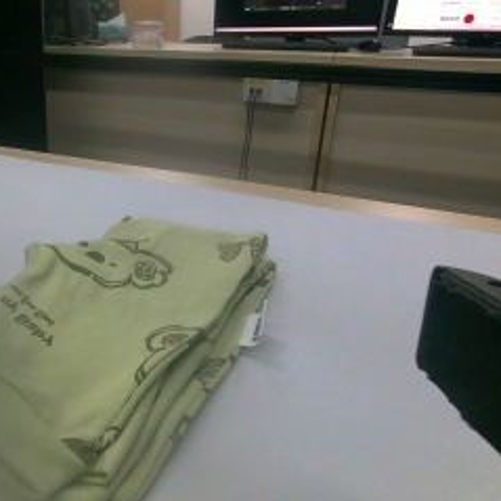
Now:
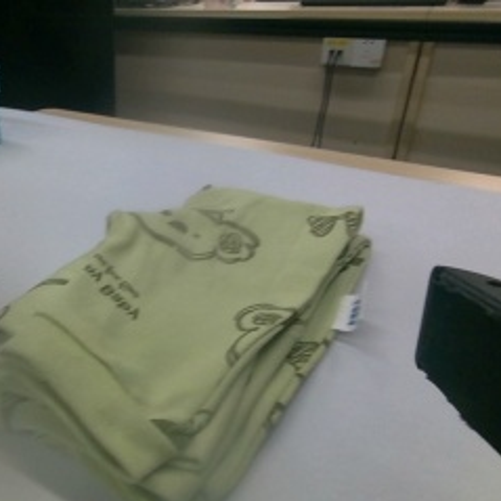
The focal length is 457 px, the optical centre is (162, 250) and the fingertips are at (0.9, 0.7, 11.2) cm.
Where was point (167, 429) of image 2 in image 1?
[77, 447]
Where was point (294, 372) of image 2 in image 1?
[201, 386]
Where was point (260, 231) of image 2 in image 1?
[174, 258]
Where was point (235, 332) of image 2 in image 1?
[145, 352]
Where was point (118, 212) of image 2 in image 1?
[35, 245]
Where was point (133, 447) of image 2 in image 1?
[42, 466]
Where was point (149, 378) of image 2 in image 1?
[61, 400]
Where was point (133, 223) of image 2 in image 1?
[50, 254]
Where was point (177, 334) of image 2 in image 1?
[90, 357]
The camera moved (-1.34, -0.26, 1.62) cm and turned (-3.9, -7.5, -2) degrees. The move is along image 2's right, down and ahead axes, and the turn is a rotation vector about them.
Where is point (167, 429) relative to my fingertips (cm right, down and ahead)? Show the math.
In image 1: (77, 447)
Lens distortion: small
Without the rotation = (77, 447) rotated by (3.9, 7.5, 2) degrees = (133, 406)
Shift in x = 133 - 167 = -34 px
Pixels from centre = 133 - 162 = -29 px
Depth = (focal length · move right - pixels from centre · move ahead) / shift = (457 · (-1.34) - (-29) · 1.62) / (-34) = (-612.38 - (-46.98)) / (-34) = -565.4 / (-34) = 16.6 cm
Right of the camera = (x - centre x) · depth / focal length = (167 - 162) · 16.6 / 457 = 0.2 cm
Down from the camera = (y - centre y) · depth / focal length = (429 - 250) · 16.6 / 457 = 6.5 cm
Offset = (right, down, depth) - fingertips = (0.2, 6.5, 16.6) - (0.9, 0.7, 11.2) = (-0.7, 5.8, 5.4) cm
Between the fingers? no
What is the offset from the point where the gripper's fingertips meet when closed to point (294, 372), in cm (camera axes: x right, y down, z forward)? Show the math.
In image 1: (201, 386)
Lens distortion: small
Without the rotation = (201, 386) rotated by (3.9, 7.5, 2) degrees = (257, 357)
Shift in x = 257 - 294 = -37 px
Pixels from centre = 257 - 162 = 95 px
Depth = (focal length · move right - pixels from centre · move ahead) / shift = (457 · (-1.34) - 95 · 1.62) / (-37) = (-612.38 - 153.9) / (-37) = -766.28 / (-37) = 20.7 cm
Right of the camera = (x - centre x) · depth / focal length = (294 - 162) · 20.7 / 457 = 6.0 cm
Down from the camera = (y - centre y) · depth / focal length = (372 - 250) · 20.7 / 457 = 5.5 cm
Offset = (right, down, depth) - fingertips = (6.0, 5.5, 20.7) - (0.9, 0.7, 11.2) = (5.1, 4.8, 9.5) cm
Between the fingers? no
